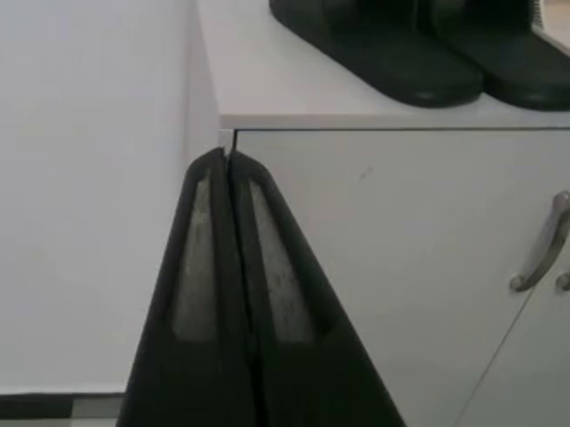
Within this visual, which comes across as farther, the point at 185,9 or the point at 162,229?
the point at 162,229

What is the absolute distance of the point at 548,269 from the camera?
0.39m

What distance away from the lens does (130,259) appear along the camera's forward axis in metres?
0.64

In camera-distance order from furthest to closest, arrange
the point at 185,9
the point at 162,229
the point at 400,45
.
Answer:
the point at 162,229, the point at 185,9, the point at 400,45

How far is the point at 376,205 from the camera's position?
33.3 centimetres

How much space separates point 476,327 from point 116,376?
52.3 centimetres

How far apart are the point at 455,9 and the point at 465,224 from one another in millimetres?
149

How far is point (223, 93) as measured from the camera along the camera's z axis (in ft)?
0.95

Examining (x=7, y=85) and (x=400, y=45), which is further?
(x=7, y=85)

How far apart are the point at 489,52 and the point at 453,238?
0.366ft

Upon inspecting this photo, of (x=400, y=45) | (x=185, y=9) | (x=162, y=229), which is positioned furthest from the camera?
(x=162, y=229)

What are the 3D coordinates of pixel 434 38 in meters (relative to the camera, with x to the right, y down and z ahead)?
(0.088, -0.106, 0.357)

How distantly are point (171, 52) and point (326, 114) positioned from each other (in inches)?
10.52

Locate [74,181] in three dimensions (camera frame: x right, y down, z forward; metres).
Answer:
(-0.221, -0.034, 0.562)

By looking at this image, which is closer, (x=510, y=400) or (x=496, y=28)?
(x=496, y=28)

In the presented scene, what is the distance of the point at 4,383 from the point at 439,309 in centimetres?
61.4

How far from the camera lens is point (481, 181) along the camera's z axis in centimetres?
34.1

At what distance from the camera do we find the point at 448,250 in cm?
37.2

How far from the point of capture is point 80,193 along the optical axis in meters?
0.57

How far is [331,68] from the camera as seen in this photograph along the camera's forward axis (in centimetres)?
33.2

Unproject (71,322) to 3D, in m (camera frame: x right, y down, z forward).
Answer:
(-0.274, 0.141, 0.688)

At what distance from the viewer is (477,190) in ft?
1.13

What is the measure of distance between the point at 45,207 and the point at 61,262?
0.268 ft
